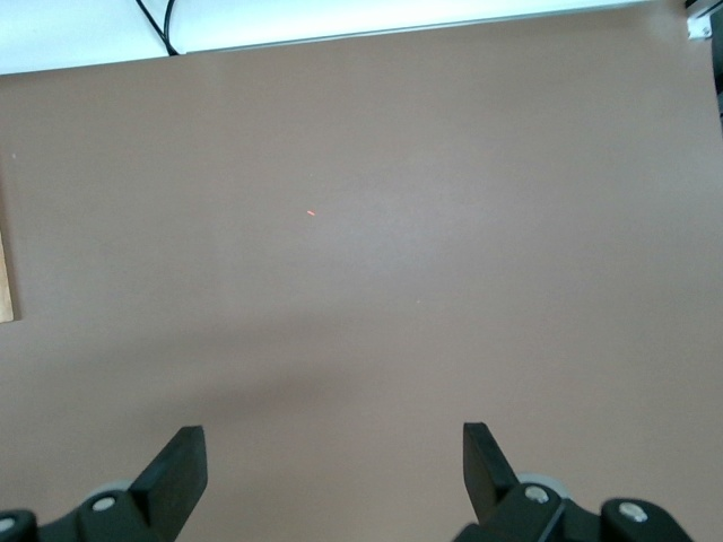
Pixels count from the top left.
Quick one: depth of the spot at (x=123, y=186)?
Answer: approximately 0.593 meters
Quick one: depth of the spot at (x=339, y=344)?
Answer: approximately 0.617 meters
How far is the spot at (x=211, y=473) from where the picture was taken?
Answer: approximately 0.606 meters
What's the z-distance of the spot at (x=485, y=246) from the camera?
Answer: approximately 0.629 meters
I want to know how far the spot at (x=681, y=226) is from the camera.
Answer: approximately 0.649 meters
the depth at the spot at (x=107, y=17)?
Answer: approximately 0.581 meters
